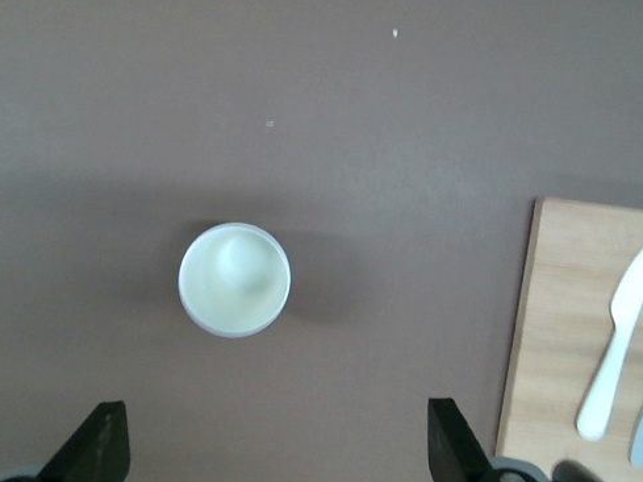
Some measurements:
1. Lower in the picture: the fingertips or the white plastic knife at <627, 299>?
The fingertips.
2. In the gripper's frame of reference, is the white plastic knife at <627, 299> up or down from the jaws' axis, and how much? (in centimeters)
3.1 centimeters down.
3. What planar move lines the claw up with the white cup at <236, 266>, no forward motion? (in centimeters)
4.3 centimeters left, 0.0 centimeters up.
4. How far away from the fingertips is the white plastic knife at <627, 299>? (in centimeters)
36.0 centimeters.
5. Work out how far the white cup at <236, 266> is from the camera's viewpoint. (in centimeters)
38.4 centimeters.
